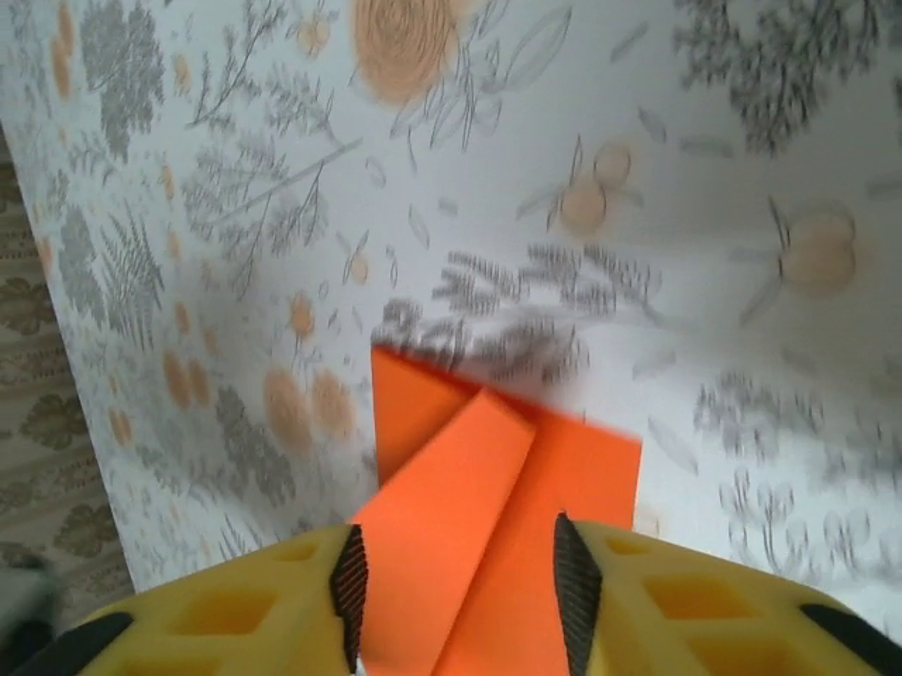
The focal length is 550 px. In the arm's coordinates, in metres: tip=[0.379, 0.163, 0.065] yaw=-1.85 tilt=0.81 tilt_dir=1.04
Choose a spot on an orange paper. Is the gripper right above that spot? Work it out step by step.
Orange paper: at (581, 468)
Where the gripper would land: (623, 443)
Offset right in the image ≈ -0.010 m
Offset up in the image ≈ -0.011 m
Image right, in the arm's axes = (cos(yaw), sin(yaw)) = (cos(-1.85), sin(-1.85)) = (-0.276, -0.961)
Image up, in the arm's axes = (-sin(yaw), cos(yaw)) = (0.961, -0.276)
Move = offset right × image right + offset up × image up = -0.010 × (-0.276, -0.961) + (-0.011) × (0.961, -0.276) = (-0.008, 0.013) m
Target = tip + move = (0.379, 0.163) + (-0.008, 0.013) = (0.371, 0.176) m
Length of the move = √((-0.008)² + 0.013²) = 0.015 m
Lined up (within 0.02 m)? 0.015 < 0.02, so yes
